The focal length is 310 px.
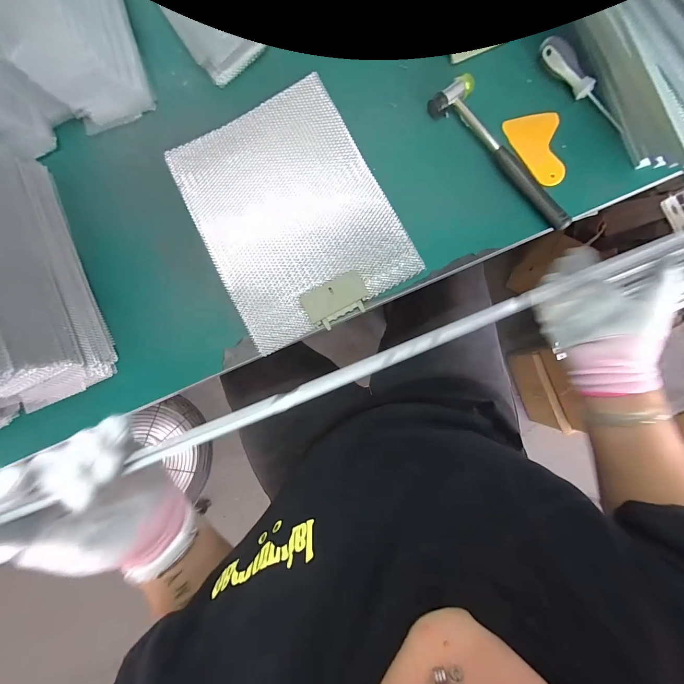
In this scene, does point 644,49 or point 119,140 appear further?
point 119,140

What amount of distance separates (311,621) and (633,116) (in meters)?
0.63

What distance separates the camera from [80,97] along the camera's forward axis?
431 millimetres

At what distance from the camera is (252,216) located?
0.45 meters

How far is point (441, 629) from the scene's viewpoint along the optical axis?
19.2 cm

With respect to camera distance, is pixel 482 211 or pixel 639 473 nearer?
pixel 639 473

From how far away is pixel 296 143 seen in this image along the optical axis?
44.7cm

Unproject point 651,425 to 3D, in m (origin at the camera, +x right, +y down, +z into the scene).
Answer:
(0.319, 0.086, 0.322)

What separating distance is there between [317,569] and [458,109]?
54.5cm

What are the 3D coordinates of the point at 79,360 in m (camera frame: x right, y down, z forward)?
(-0.337, 0.023, 0.401)

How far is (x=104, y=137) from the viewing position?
47.1cm

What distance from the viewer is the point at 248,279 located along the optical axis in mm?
430

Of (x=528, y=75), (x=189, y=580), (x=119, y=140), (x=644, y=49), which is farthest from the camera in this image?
(x=119, y=140)

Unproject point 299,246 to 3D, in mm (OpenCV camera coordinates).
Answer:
(-59, -135, 438)

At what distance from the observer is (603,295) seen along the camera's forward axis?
0.35m

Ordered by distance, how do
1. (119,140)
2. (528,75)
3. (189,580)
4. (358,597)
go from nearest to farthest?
(358,597) < (189,580) < (528,75) < (119,140)

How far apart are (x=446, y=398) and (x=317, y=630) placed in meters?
0.40

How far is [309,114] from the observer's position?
0.45m

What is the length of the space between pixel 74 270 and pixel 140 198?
0.493ft

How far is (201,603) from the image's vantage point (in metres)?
0.25

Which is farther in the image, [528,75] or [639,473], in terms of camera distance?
[528,75]

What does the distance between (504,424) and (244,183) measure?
539 mm

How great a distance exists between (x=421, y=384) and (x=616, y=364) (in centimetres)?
28.0
